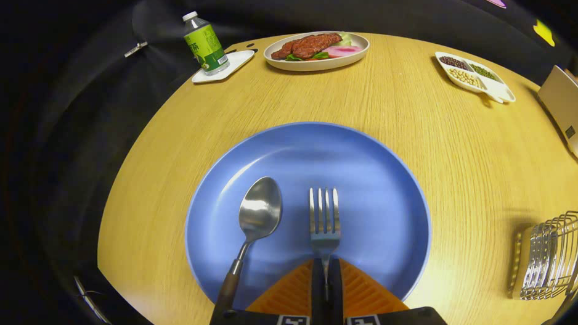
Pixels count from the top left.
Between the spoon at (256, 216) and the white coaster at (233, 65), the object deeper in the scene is the white coaster.
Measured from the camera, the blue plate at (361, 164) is 6.9 inches away.
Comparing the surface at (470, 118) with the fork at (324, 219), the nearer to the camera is the fork at (324, 219).
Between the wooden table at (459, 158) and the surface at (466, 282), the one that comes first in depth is the surface at (466, 282).
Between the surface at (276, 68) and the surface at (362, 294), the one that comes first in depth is the surface at (362, 294).
